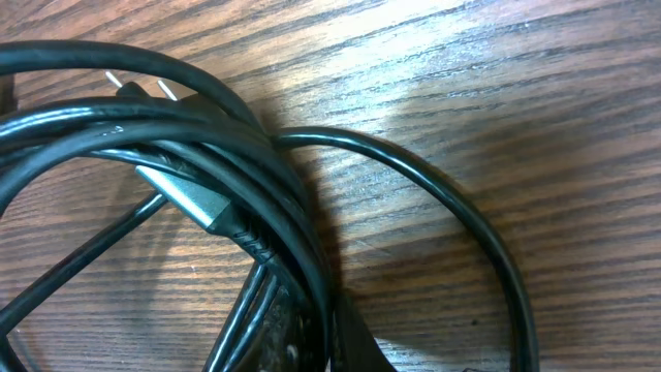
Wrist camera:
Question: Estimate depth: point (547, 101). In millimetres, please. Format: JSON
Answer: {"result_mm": 75}

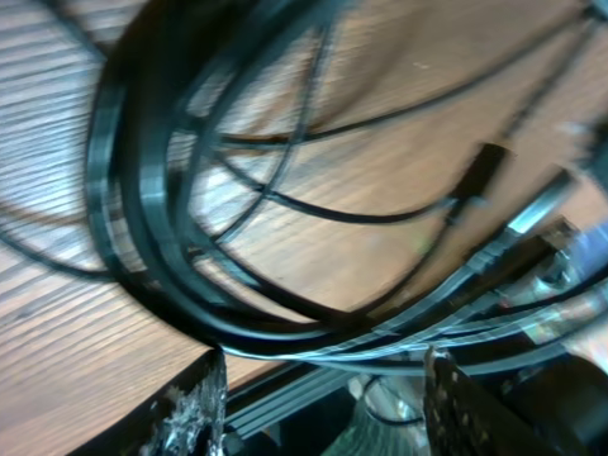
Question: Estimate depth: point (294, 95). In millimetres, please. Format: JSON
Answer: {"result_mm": 177}

